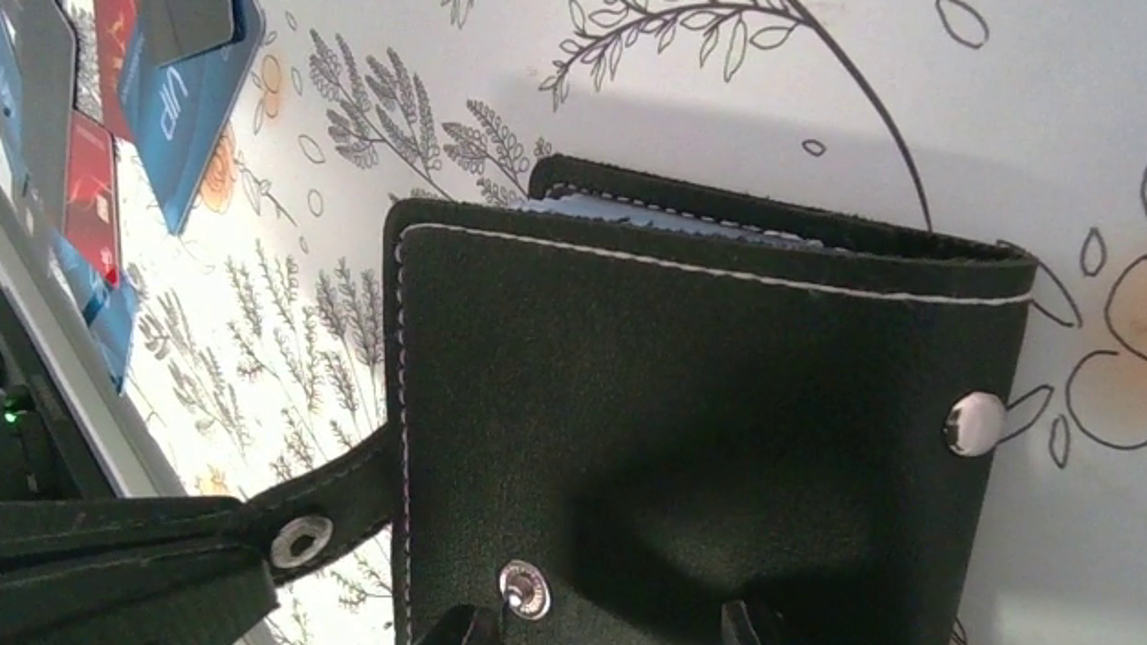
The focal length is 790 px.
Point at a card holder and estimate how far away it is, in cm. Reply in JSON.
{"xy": [675, 387], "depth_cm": 8.7}
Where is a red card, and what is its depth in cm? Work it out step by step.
Location: (92, 174)
Endpoints: (85, 115), (92, 265)
Span in the image = √((92 - 85)² + (265 - 115)²) = 150 px
True span ≈ 5.4 cm
Depth = focal length × true span / span in the image = 790 × 5.4 / 150 = 28.4 cm
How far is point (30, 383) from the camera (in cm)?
34.9
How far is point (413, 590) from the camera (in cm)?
12.0
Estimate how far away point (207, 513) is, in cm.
10.9
